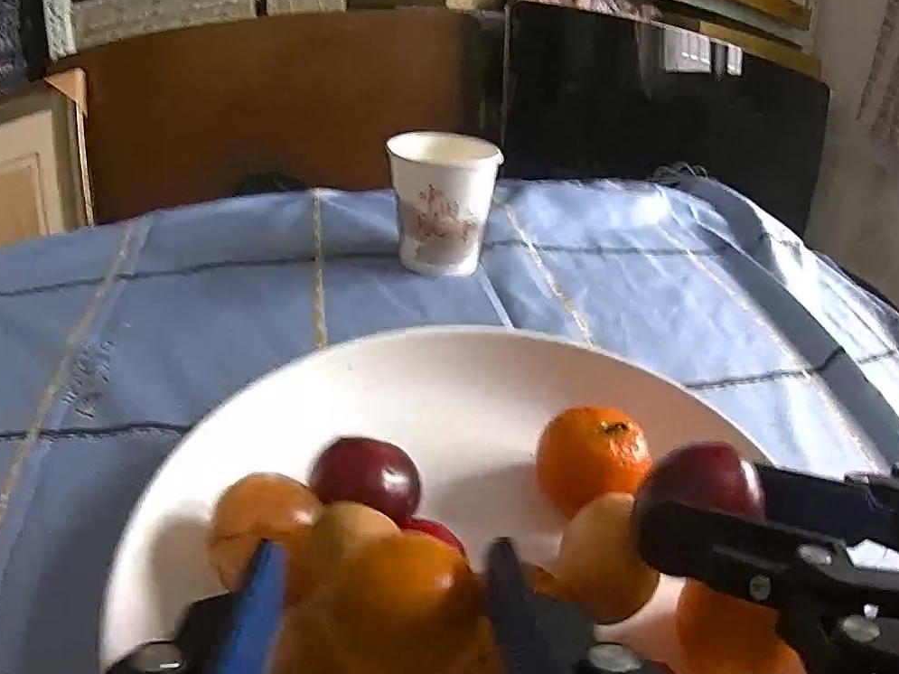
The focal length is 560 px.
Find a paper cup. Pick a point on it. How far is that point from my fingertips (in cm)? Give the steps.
Where the fingertips would meet: pixel (381, 561), depth ≈ 13.1 cm
Paper cup: pixel (444, 173), depth ≈ 30.8 cm
Forward = object depth - fingertip depth = 30.8 - 13.1 = 17.7 cm
Right of the fingertips ≈ 3.7 cm
Down from the fingertips ≈ -18.0 cm
Total distance = sqrt(forward^2 + right^2 + down^2) = sqrt(17.7^2 + 3.7^2 + (-18.0)^2) = 25.5 cm
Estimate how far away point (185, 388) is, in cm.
27.6
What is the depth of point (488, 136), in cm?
109.3
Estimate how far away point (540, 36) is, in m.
0.868
